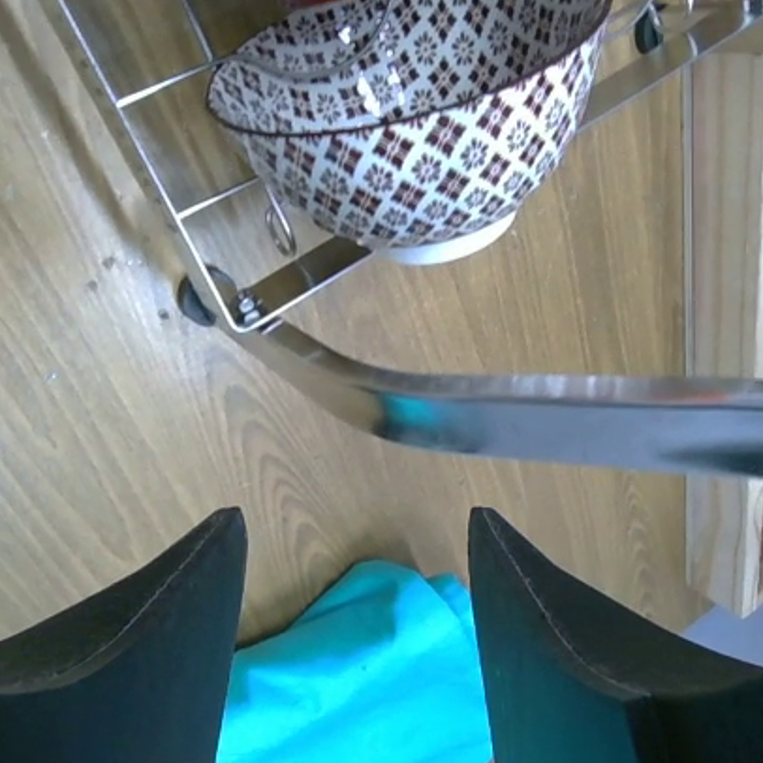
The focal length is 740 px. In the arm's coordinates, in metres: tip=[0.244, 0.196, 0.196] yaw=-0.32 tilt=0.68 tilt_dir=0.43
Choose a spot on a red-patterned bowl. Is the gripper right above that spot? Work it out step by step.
Red-patterned bowl: pixel (408, 94)
Spot straight below the gripper: (133, 313)
Gap right in the image ≈ 0.094 m
Gap up in the image ≈ 0.079 m
Image right, in the arm's axes = (cos(yaw), sin(yaw)) = (cos(-0.32), sin(-0.32)) = (0.949, -0.315)
Image up, in the arm's axes = (-sin(yaw), cos(yaw)) = (0.315, 0.949)
Move = gap right · image right + gap up · image up = 0.094 · (0.949, -0.315) + 0.079 · (0.315, 0.949) = (0.114, 0.045) m
New position = tip + move = (0.244, 0.196) + (0.114, 0.045) = (0.358, 0.241) m
Distance to move = √(0.114² + 0.045²) = 0.123 m
Lined up (within 0.02 m)? 0.123 ≥ 0.02, so no
